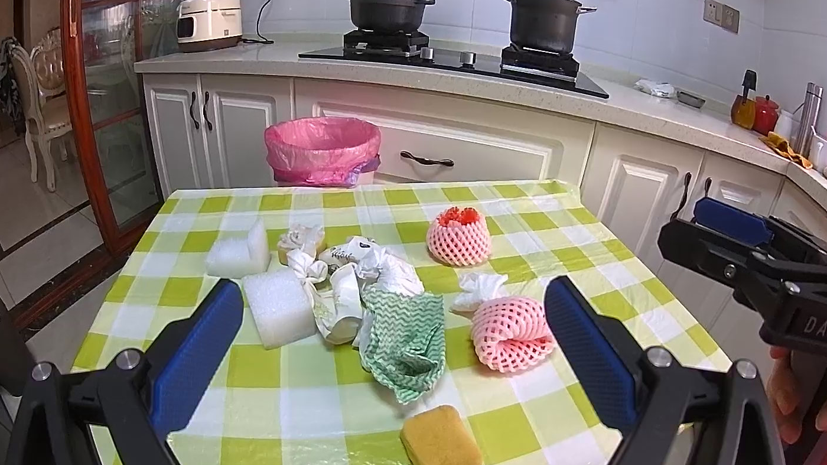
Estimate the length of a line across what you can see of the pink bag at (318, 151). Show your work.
Actual size: about 22.2 cm
Edges: (267, 151), (378, 151)
Size in pixels = 378 - 267 = 111 px
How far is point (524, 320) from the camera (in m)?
0.320
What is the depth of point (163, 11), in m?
1.298
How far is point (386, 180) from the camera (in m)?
0.925
